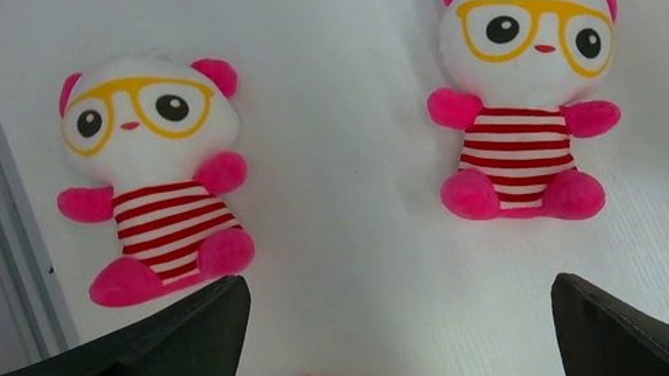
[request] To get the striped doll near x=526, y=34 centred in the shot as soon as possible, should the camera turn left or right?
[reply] Right
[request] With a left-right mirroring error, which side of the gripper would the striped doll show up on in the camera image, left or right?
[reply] Left
